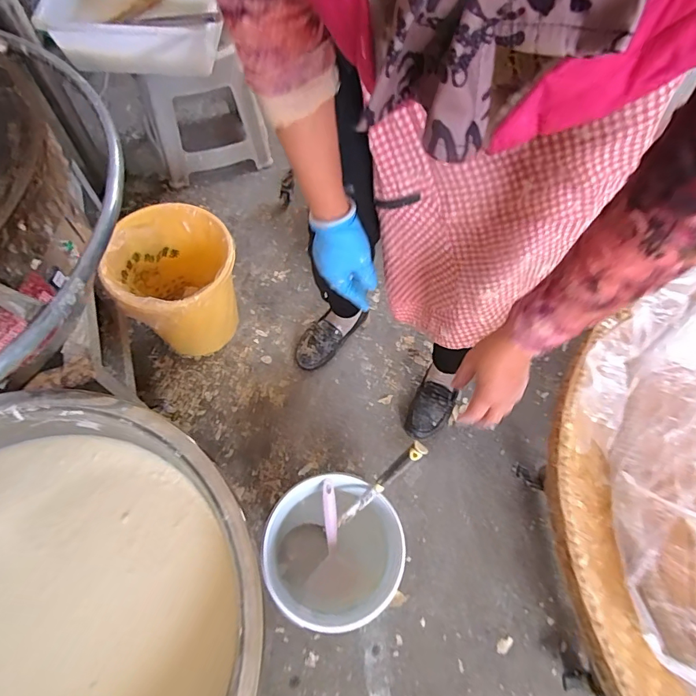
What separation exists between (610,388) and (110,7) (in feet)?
4.364

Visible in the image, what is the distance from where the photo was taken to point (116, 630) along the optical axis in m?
0.519

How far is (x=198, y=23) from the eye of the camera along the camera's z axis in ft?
2.828

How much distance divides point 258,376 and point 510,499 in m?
0.615

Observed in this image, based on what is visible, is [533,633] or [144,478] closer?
[144,478]

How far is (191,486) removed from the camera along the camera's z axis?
588mm

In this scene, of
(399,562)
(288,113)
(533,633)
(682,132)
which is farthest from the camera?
(533,633)

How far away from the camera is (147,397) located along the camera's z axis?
95.5 cm

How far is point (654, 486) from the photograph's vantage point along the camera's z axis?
20.65 inches

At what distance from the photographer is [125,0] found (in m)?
1.067

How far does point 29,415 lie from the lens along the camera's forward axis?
0.555 m

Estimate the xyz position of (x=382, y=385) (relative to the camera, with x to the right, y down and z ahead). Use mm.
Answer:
(80, 87, 1008)

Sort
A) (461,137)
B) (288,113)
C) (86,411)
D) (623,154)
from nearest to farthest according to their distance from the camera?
(461,137) → (288,113) → (623,154) → (86,411)

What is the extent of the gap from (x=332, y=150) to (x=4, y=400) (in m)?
0.507

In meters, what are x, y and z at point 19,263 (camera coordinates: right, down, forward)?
(-0.365, -0.094, 0.481)

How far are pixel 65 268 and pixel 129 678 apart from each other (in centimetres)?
52.3

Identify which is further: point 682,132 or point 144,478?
point 144,478

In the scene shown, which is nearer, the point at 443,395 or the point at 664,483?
the point at 664,483

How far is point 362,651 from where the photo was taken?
77.6 cm

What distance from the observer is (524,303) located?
45.8 centimetres

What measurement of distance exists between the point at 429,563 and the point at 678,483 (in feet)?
1.590

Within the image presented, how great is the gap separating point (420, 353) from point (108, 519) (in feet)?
2.363

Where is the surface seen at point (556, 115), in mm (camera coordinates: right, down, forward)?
(118, -132, 246)
